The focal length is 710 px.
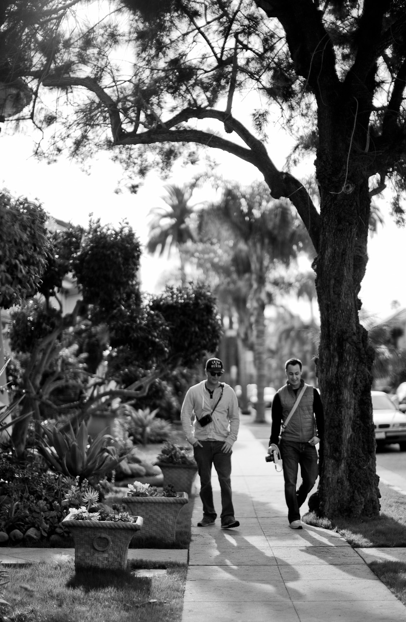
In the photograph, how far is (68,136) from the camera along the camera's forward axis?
9359 millimetres

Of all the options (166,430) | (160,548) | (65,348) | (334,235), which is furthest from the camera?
(166,430)

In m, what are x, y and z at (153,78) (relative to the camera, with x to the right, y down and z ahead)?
(-0.64, -3.01, 9.15)

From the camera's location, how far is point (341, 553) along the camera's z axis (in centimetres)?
676

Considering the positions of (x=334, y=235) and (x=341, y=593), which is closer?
(x=341, y=593)

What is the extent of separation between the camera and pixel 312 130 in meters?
9.88

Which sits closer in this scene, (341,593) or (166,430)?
(341,593)

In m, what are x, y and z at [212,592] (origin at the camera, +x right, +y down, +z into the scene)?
(0.08, 2.22, 5.56)

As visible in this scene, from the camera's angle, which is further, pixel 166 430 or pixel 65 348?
pixel 166 430

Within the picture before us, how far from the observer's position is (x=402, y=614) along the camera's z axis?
16.1ft

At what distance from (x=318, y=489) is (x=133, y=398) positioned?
15.1 m

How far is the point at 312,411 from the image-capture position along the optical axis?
812 centimetres

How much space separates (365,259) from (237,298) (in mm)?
30117

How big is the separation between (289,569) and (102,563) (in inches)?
65.1

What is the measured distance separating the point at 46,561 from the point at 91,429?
12.3m

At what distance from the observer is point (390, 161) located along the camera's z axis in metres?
8.86

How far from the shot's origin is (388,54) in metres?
9.12

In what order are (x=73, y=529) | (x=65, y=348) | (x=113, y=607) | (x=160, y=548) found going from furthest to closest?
(x=65, y=348), (x=160, y=548), (x=73, y=529), (x=113, y=607)

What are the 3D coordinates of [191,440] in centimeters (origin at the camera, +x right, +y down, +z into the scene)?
(-14, 148, 810)

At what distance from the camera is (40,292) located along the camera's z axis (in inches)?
452

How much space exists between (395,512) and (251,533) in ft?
6.77

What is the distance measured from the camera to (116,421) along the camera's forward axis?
1995 centimetres

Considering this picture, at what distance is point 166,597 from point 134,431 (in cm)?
1550
